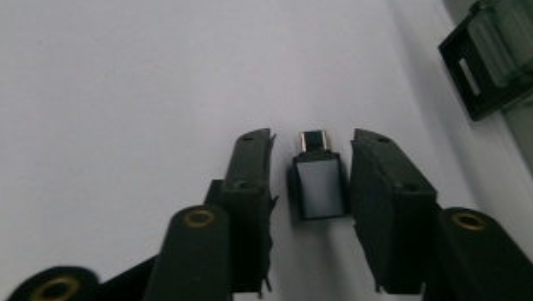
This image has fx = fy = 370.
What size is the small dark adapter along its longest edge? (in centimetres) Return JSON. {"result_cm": 2.5}
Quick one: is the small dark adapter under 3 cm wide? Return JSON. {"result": true}
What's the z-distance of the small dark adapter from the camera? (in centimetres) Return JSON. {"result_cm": 10.5}
